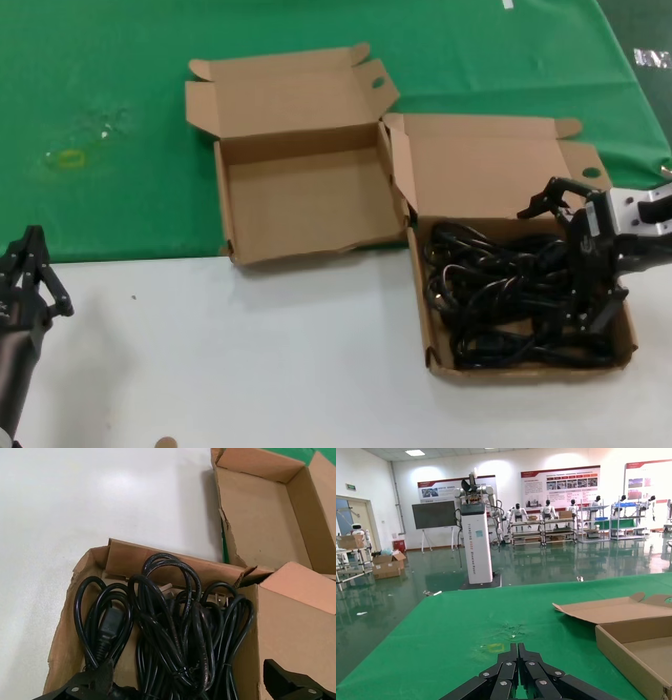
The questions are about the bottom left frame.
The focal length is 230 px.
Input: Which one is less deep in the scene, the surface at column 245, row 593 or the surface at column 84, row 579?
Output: The surface at column 84, row 579.
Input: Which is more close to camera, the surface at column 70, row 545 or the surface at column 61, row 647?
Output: The surface at column 61, row 647.
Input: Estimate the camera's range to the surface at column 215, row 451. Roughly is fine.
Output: 391 millimeters.
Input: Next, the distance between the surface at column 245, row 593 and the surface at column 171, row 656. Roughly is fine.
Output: 149 millimeters.
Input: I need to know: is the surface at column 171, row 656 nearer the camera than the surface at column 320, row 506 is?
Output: Yep.
